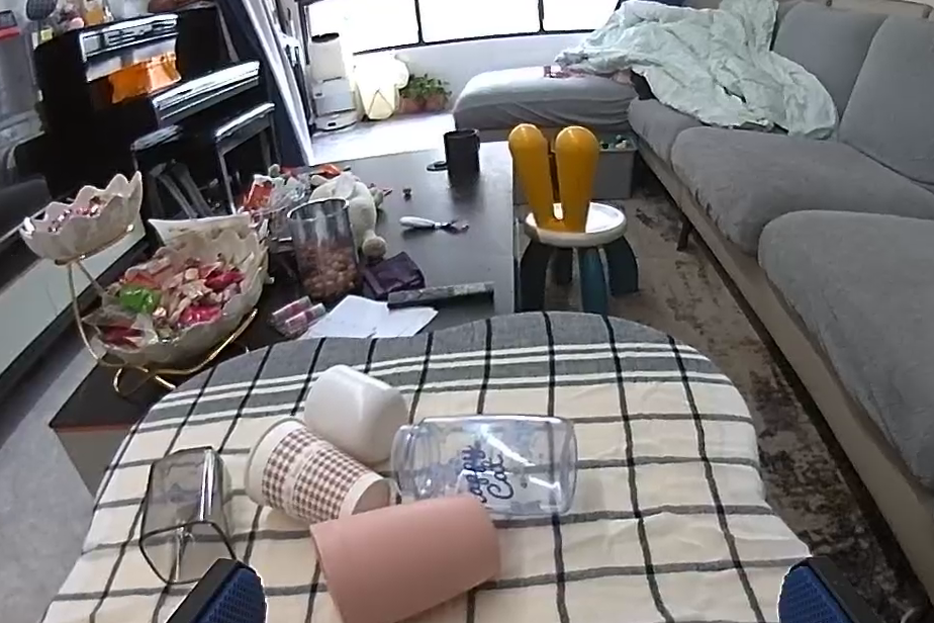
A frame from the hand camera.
The answer for where the white cup near (352,409) is vertically in the image relative to the paper cup near (391,564) is up.
toward the paper cup near (391,564), the camera-relative depth direction for the snack bowl near (99,217): closer
In the photo, the snack bowl near (99,217) appears, relative to the white cup near (352,409), more to the left.
In the frame, the snack bowl near (99,217) relative to the paper cup near (391,564) is on the left.
The vertical direction in the picture that takes the paper cup near (391,564) to the snack bowl near (99,217) is up.
